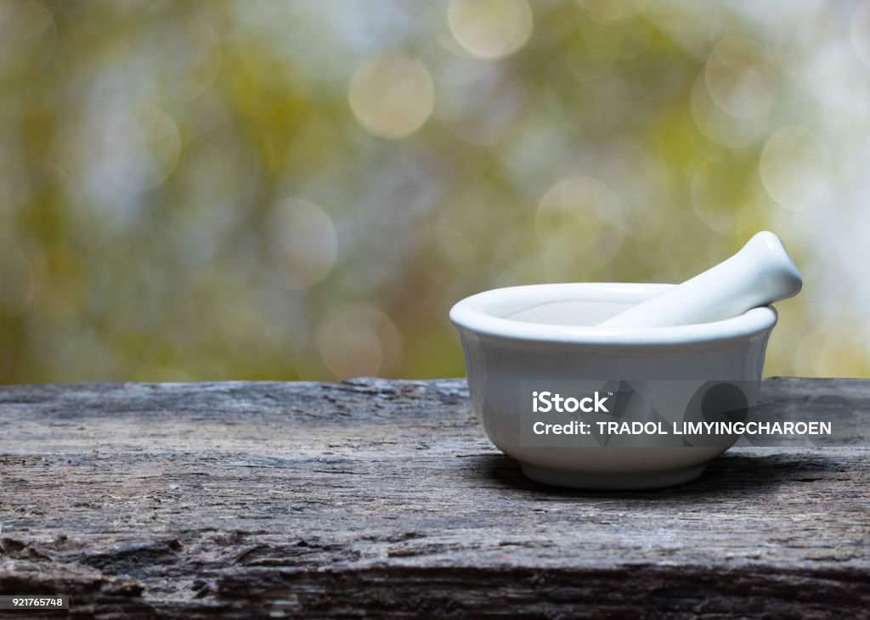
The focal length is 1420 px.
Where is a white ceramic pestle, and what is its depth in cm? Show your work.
Pixel: (721, 289)
Opposite edges: (598, 325), (793, 262)
Size in the image = sqrt((793 - 598)^2 + (325 - 262)^2) = 205 px
Real size: about 6.8 cm
Depth = focal length * real size / size in the image = 1420 * 6.8 / 205 = 47.1 cm
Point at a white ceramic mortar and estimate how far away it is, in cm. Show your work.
Pixel: (596, 353)
Opposite edges: (466, 361), (758, 387)
Size in the image = sqrt((758 - 466)^2 + (387 - 361)^2) = 293 px
Real size: about 9.1 cm
Depth = focal length * real size / size in the image = 1420 * 9.1 / 293 = 44.1 cm
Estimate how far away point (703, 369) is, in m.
0.435
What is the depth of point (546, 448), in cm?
44.2
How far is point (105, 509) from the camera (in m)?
0.440
